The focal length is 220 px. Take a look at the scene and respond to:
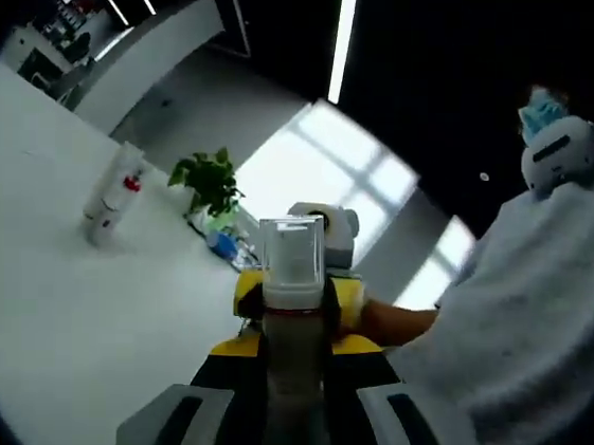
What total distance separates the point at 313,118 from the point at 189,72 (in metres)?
2.20

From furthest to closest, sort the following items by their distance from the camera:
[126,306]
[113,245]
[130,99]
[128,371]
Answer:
[130,99], [113,245], [126,306], [128,371]

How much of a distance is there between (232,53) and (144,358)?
402.2cm

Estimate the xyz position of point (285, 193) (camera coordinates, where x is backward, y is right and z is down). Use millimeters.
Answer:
(-2511, -131, -321)

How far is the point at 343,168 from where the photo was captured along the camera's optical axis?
102.06 inches

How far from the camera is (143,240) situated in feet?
1.52

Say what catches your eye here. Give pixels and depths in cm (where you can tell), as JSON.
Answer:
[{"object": "white garment", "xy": [546, 327]}, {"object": "white table", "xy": [59, 316]}, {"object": "small potted plant", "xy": [208, 184], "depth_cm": 99.7}, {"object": "blue packet", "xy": [225, 242], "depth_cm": 87.8}, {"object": "clear cap", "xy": [292, 284]}]

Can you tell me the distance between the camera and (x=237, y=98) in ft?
8.71

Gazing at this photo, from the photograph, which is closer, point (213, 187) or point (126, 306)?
point (126, 306)

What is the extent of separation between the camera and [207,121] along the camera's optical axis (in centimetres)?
257.6

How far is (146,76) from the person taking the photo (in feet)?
6.15

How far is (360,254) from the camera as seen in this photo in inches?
96.71

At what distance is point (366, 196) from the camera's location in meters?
2.56

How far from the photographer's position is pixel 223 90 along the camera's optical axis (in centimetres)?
266.5

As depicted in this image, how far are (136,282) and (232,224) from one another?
921mm

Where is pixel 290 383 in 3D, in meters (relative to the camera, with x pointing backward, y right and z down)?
(-0.091, -0.003, 0.079)

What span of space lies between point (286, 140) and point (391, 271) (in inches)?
79.08

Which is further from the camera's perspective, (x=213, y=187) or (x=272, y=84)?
(x=272, y=84)
